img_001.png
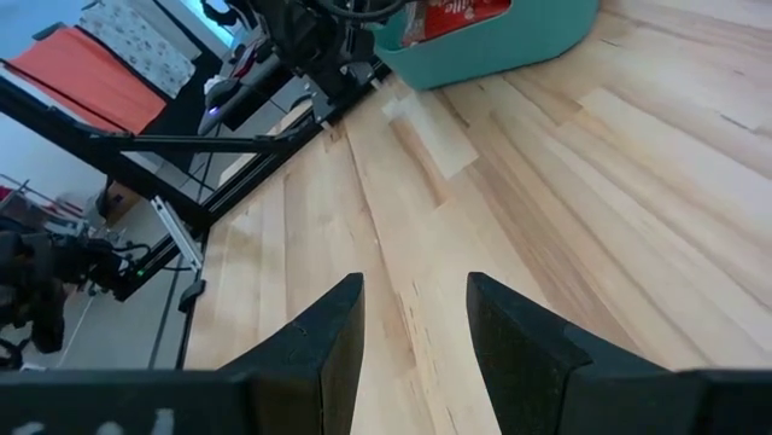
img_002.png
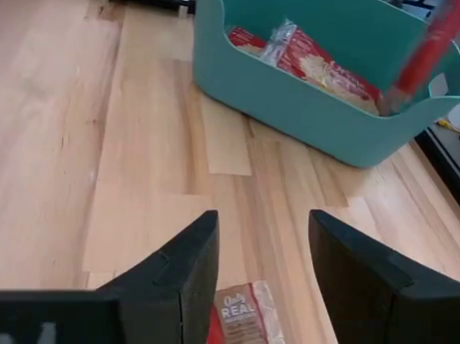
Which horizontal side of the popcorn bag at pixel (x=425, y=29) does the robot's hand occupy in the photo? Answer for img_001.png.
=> left
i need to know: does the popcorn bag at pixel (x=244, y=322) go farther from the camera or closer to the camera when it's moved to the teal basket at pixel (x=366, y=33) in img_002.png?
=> farther
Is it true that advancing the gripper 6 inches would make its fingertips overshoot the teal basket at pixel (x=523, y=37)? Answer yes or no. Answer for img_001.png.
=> no
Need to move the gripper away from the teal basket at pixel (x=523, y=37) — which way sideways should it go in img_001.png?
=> left
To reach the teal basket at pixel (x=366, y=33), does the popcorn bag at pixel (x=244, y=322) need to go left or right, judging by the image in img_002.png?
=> right
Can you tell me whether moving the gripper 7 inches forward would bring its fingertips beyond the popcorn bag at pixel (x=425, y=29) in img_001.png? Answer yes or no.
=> no
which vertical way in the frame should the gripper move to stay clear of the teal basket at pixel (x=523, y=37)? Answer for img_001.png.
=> down
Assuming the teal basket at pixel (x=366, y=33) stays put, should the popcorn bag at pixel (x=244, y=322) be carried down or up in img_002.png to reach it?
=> up
